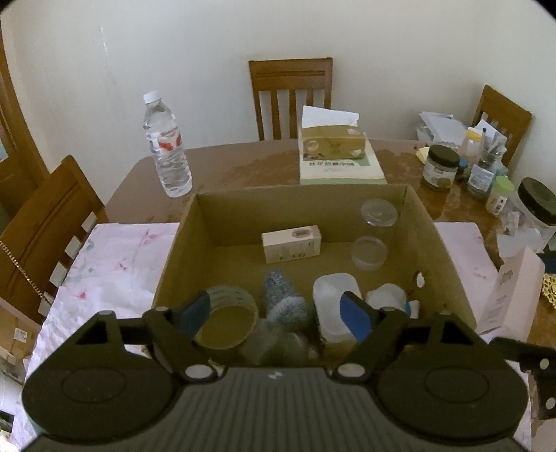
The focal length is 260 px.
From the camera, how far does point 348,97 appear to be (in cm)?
111.6

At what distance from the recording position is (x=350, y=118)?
0.51 metres

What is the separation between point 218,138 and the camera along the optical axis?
4.303 feet

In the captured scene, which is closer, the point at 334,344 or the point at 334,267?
the point at 334,344

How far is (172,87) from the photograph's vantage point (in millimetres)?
1091

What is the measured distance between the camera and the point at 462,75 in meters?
0.90

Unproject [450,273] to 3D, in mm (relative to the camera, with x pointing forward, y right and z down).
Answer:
(214, 175, 39)

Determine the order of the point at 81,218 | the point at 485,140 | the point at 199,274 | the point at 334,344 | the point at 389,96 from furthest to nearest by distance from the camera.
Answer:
1. the point at 389,96
2. the point at 81,218
3. the point at 485,140
4. the point at 199,274
5. the point at 334,344

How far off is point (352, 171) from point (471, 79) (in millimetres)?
1225

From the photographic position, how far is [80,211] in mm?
508

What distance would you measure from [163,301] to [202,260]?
122 millimetres

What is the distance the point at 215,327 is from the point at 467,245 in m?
0.41

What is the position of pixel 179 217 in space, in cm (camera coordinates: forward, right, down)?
(46.2, -17.9, -3.0)

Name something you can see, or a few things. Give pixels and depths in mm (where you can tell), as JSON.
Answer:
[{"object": "clear cup", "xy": [374, 239]}, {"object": "tissue box", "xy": [331, 142], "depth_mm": 485}, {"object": "water bottle", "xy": [166, 153]}, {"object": "white tub", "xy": [333, 296], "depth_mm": 235}, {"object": "small printed carton", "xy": [291, 242], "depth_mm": 342}, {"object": "cardboard box", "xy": [441, 250], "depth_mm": 232}]

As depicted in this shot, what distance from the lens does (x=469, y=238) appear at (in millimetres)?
360

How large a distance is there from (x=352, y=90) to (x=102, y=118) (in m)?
1.40

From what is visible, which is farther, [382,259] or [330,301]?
[382,259]

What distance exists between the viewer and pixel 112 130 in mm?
1237
